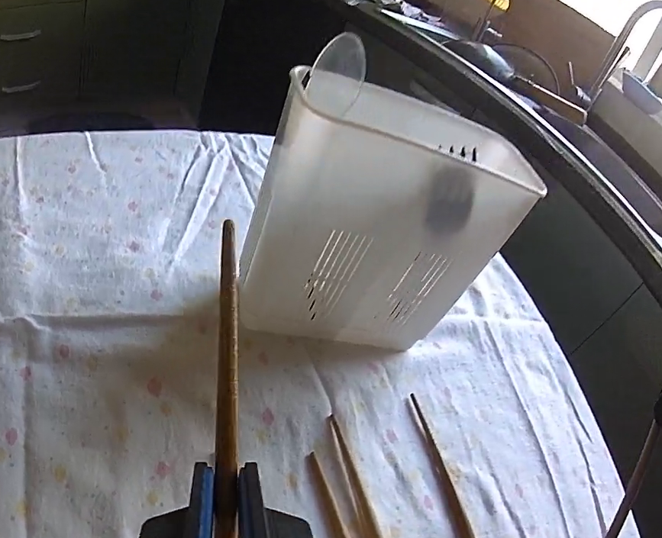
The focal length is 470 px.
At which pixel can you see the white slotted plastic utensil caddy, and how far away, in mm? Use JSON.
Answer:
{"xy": [388, 246], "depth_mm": 259}

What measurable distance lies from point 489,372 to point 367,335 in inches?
4.77

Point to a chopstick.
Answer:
[229,352]

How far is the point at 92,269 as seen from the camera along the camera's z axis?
0.287 metres

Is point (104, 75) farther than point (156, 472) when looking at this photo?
Yes

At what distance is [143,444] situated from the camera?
21.9cm

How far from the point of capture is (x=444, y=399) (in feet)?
1.072

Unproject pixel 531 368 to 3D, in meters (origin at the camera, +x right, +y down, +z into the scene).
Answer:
(0.185, 0.080, 0.395)

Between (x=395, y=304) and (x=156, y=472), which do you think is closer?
(x=156, y=472)

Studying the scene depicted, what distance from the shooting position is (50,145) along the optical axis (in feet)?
1.222

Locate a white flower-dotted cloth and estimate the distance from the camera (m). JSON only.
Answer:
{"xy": [44, 352], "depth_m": 0.231}

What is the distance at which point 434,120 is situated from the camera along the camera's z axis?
0.887 ft

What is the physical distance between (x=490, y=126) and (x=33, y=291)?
0.751m

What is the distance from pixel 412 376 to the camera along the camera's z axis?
328 millimetres

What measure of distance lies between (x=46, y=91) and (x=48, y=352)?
5.659 ft

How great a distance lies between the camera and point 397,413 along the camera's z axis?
0.984ft

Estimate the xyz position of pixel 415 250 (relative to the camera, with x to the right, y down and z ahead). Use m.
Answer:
(0.048, -0.011, 0.263)

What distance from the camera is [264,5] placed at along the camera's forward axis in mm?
1223

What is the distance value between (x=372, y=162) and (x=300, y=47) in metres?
1.084
